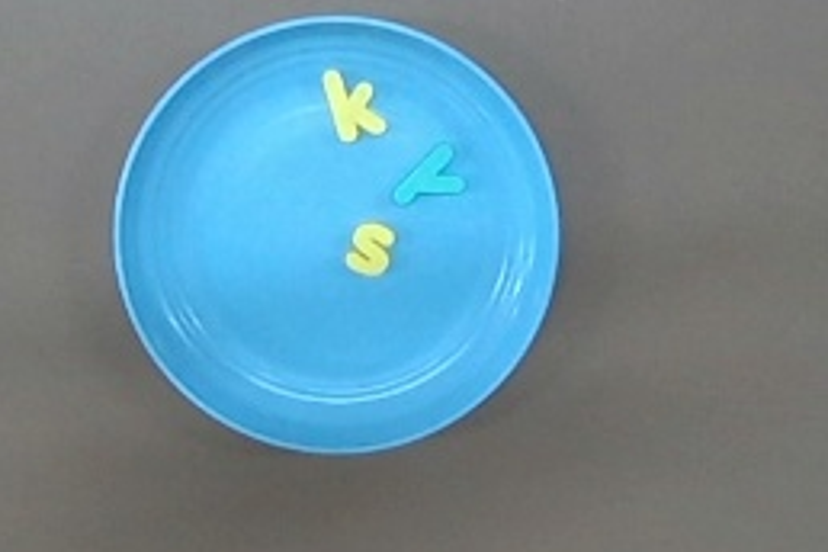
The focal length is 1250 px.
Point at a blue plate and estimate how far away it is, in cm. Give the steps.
Position in the image: (338, 194)
Edge pixels: (117, 234), (556, 234)
Size in the image = 556 - 117 = 439 px
True size ≈ 19.5 cm
Depth = focal length · true size / size in the image = 1250 · 19.5 / 439 = 55.5 cm
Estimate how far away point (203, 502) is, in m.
0.60
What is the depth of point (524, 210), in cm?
55.8
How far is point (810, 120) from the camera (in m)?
0.57
